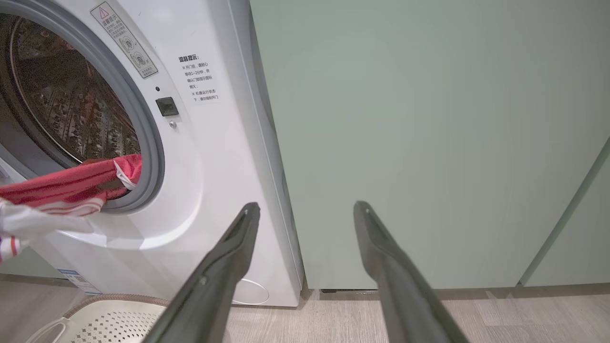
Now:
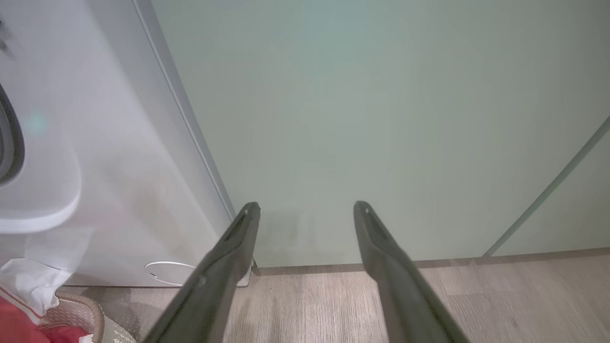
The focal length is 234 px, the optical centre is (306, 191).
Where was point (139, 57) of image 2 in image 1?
[257, 134]
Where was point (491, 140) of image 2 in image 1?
[497, 180]
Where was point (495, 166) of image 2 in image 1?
[507, 200]
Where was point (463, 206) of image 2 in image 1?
[486, 234]
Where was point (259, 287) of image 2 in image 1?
[307, 310]
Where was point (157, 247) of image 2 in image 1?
hidden
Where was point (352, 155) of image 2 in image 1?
[389, 192]
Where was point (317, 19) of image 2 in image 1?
[365, 111]
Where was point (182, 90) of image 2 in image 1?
[277, 151]
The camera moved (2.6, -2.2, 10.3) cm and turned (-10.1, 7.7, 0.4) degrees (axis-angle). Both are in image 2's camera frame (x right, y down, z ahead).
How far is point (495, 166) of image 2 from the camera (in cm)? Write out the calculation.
Match in image 1: (507, 200)
Lens distortion: small
Without the rotation = (507, 200) rotated by (10.1, -7.7, -0.4) degrees = (459, 158)
Disparity in x = 459 − 495 = -36 px
Pixels from centre = 459 − 306 = 153 px
Depth = (focal length × move right − pixels from centre × move ahead) ÷ disparity = (234 × 2.6 − 153 × 10.3) ÷ (-36) = (608.4 − 1575.9) ÷ (-36) = -967.5 ÷ (-36) = 26.9 cm
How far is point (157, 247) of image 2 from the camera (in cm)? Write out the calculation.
Match in image 1: hidden, so can't triangulate
Estimated depth ≈ 36.0 cm
